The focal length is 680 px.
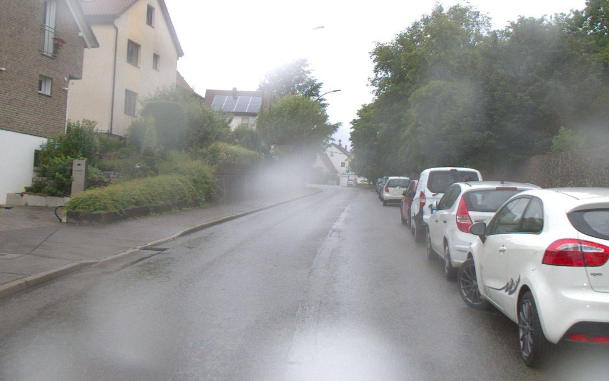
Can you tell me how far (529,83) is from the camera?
2330cm

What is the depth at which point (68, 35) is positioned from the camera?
27773 millimetres

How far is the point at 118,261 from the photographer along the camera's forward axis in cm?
1184

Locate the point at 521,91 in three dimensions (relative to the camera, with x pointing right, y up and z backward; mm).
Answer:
(7221, 3138, -23015)

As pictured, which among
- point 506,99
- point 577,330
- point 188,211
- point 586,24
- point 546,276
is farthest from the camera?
point 586,24

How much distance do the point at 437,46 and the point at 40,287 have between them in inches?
1707

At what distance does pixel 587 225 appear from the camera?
5434 millimetres

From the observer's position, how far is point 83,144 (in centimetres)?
2600

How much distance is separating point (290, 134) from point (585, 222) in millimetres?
70992

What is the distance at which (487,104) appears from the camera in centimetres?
2373

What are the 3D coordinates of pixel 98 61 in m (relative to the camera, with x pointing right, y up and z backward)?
(-11.59, 6.88, -37.91)

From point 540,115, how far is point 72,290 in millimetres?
17917

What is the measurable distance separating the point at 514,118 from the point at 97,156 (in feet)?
51.7

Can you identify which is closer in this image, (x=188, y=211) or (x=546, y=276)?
(x=546, y=276)

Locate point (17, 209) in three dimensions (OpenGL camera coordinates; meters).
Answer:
(-9.15, -0.59, -21.55)

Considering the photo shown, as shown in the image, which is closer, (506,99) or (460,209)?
(460,209)

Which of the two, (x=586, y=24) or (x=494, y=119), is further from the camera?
(x=586, y=24)

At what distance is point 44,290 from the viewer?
908 centimetres

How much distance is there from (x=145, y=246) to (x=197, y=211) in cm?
1130

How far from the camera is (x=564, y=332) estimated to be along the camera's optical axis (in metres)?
5.43

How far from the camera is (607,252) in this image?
5332 mm

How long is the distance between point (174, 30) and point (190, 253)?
33.6 metres

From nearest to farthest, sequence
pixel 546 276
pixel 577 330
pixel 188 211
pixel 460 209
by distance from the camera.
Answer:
pixel 577 330 < pixel 546 276 < pixel 460 209 < pixel 188 211
